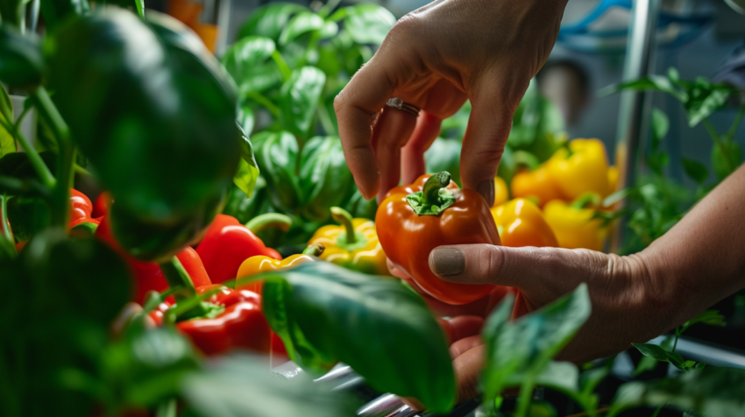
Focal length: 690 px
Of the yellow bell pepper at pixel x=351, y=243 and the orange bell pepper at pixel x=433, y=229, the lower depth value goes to the orange bell pepper.
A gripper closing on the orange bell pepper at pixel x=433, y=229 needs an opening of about 7.8 centimetres.
